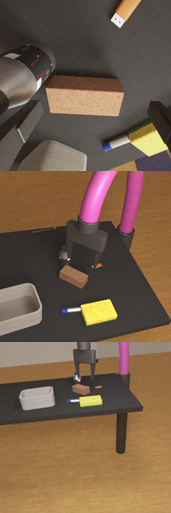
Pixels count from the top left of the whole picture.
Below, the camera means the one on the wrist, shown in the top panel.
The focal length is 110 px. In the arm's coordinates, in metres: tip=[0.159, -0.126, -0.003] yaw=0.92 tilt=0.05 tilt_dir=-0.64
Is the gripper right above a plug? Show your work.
Plug: pixel (124, 11)
Where the gripper would land: (95, 71)
Offset right in the image ≈ 0.031 m
Offset up in the image ≈ 0.076 m
Image right, in the arm's axes = (cos(yaw), sin(yaw)) = (cos(0.92), sin(0.92)) = (0.606, 0.796)
Image up, in the arm's axes = (-sin(yaw), cos(yaw)) = (-0.796, 0.606)
Move = offset right × image right + offset up × image up = 0.031 × (0.606, 0.796) + 0.076 × (-0.796, 0.606) = (-0.042, 0.071) m
Target = tip + move = (0.159, -0.126) + (-0.042, 0.071) = (0.117, -0.055) m
Distance to move = √((-0.042)² + 0.071²) = 0.082 m
Lined up (within 0.02 m)? 0.082 ≥ 0.02, so no
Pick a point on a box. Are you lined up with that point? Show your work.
Box: pixel (84, 95)
Where the gripper would land: (95, 71)
Offset right in the image ≈ -0.014 m
Offset up in the image ≈ -0.018 m
Image right, in the arm's axes = (cos(yaw), sin(yaw)) = (cos(0.92), sin(0.92)) = (0.606, 0.796)
Image up, in the arm's axes = (-sin(yaw), cos(yaw)) = (-0.796, 0.606)
Move = offset right × image right + offset up × image up = -0.014 × (0.606, 0.796) + (-0.018) × (-0.796, 0.606) = (0.006, -0.022) m
Target = tip + move = (0.159, -0.126) + (0.006, -0.022) = (0.165, -0.148) m
Distance to move = √(0.006² + (-0.022)²) = 0.023 m
Lined up (within 0.02 m)? 0.023 ≥ 0.02, so no
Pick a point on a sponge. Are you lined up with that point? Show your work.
Sponge: pixel (151, 137)
Where the gripper would land: (95, 71)
Offset right in the image ≈ 0.107 m
Offset up in the image ≈ -0.122 m
Image right, in the arm's axes = (cos(yaw), sin(yaw)) = (cos(0.92), sin(0.92)) = (0.606, 0.796)
Image up, in the arm's axes = (-sin(yaw), cos(yaw)) = (-0.796, 0.606)
Move = offset right × image right + offset up × image up = 0.107 × (0.606, 0.796) + (-0.122) × (-0.796, 0.606) = (0.162, 0.011) m
Target = tip + move = (0.159, -0.126) + (0.162, 0.011) = (0.321, -0.115) m
Distance to move = √(0.162² + 0.011²) = 0.162 m
Lined up (within 0.02 m)? 0.162 ≥ 0.02, so no
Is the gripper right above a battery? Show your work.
Battery: pixel (116, 142)
Where the gripper would land: (95, 71)
Offset right in the image ≈ 0.046 m
Offset up in the image ≈ -0.160 m
Image right, in the arm's axes = (cos(yaw), sin(yaw)) = (cos(0.92), sin(0.92)) = (0.606, 0.796)
Image up, in the arm's axes = (-sin(yaw), cos(yaw)) = (-0.796, 0.606)
Move = offset right × image right + offset up × image up = 0.046 × (0.606, 0.796) + (-0.160) × (-0.796, 0.606) = (0.155, -0.060) m
Target = tip + move = (0.159, -0.126) + (0.155, -0.060) = (0.314, -0.186) m
Distance to move = √(0.155² + (-0.060)²) = 0.166 m
Lined up (within 0.02 m)? 0.166 ≥ 0.02, so no
